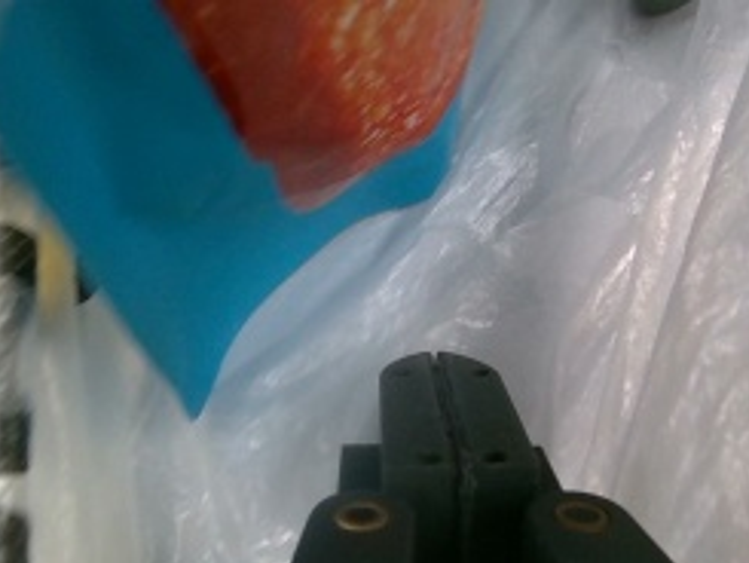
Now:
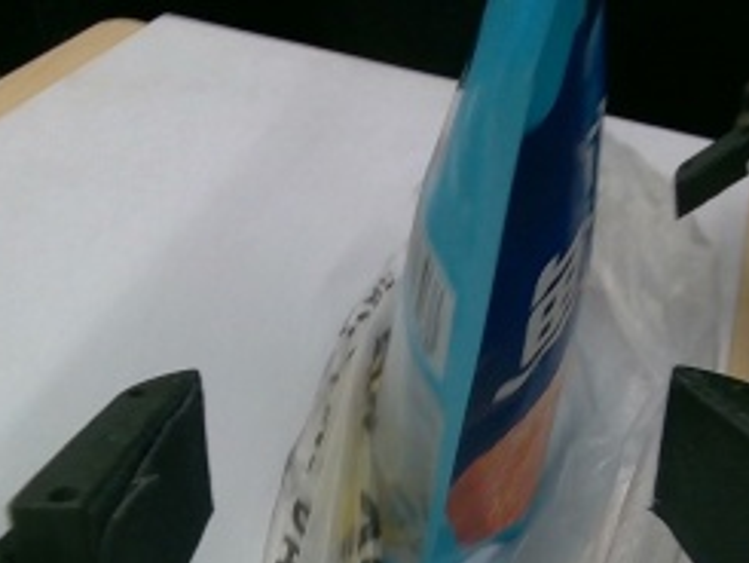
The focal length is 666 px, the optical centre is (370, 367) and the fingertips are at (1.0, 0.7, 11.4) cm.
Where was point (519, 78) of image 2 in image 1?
out of view
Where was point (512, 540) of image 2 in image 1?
[420, 201]
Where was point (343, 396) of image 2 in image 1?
out of view
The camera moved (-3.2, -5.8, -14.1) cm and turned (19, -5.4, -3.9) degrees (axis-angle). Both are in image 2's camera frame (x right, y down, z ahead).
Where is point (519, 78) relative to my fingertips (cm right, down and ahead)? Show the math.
In image 1: out of view, so can't triangulate
Estimated depth ≈ 11.4 cm
Right of the camera = (x - centre x) × depth / focal length = (519 - 370) × 11.4 / 666 = 2.6 cm
Down from the camera = (y - centre y) × depth / focal length = (78 - 367) × 11.4 / 666 = -4.9 cm
Offset = (right, down, depth) - fingertips = (2.6, -4.9, 11.4) - (1.0, 0.7, 11.4) = (1.6, -5.6, 0.0) cm
Between the fingers? no
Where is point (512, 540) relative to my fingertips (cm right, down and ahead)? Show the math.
In image 1: (420, 201)
Lens distortion: small
Corrected for the turn = (420, 201) rotated by (-19, 5.4, 3.9) degrees = (486, 431)
Parallax in y = 431 - 540 = -109 px
Pixels from centre = 431 - 367 = 64 px
Depth = (focal length × move down - pixels from centre × move ahead) / parallax = (666 × (-5.8) - 64 × (-14.1)) / (-109) = (-3862.8 - (-902.4)) / (-109) = -2960.4 / (-109) = 27.2 cm
Right of the camera = (x - centre x) × depth / focal length = (512 - 370) × 27.2 / 666 = 5.8 cm
Down from the camera = (y - centre y) × depth / focal length = (540 - 367) × 27.2 / 666 = 7.1 cm
Offset = (right, down, depth) - fingertips = (5.8, 7.1, 27.2) - (1.0, 0.7, 11.4) = (4.8, 6.4, 15.8) cm
Between the fingers? no
